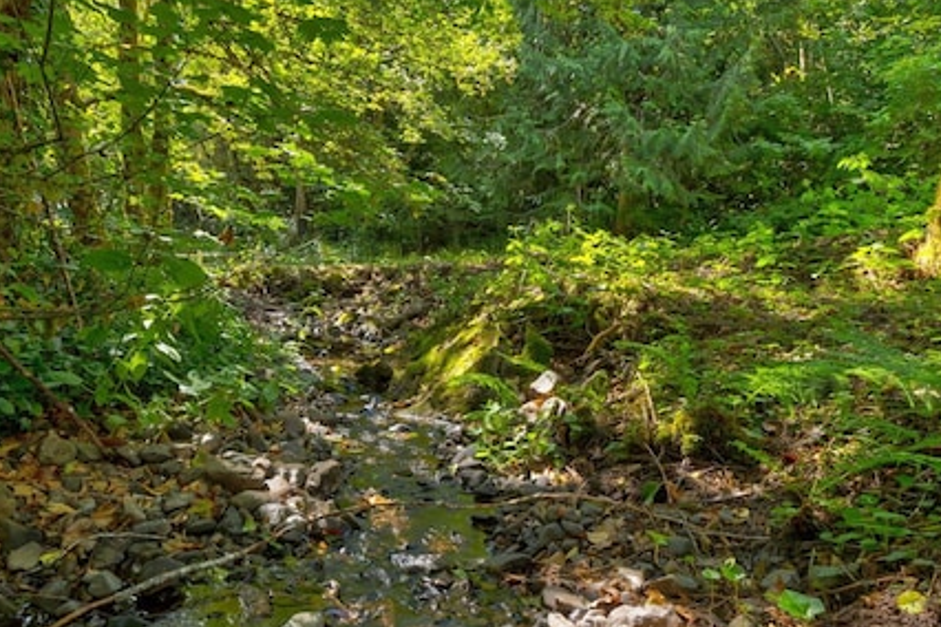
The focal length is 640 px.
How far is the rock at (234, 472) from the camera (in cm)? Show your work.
Endpoints: (196, 466), (265, 488)
Actual size ≈ 42.2 cm
Size in the image = √((265 − 196)² + (488 − 466)²) = 72 px
Distance from the camera = focal length × actual size / size in the image = 640 × 42.2 / 72 = 375.1 cm
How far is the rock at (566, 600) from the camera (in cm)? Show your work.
Endpoints: (543, 587), (589, 608)
Actual size ≈ 21.4 cm
Size in the image = √((589 − 543)² + (608 − 587)²) = 51 px
Distance from the camera = focal length × actual size / size in the image = 640 × 21.4 / 51 = 268.5 cm
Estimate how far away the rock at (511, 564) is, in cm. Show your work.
Endpoints: (483, 563), (534, 561)
Actual size ≈ 24.3 cm
Size in the image = √((534 − 483)² + (563 − 561)²) = 51 px
Distance from the camera = focal length × actual size / size in the image = 640 × 24.3 / 51 = 304.9 cm
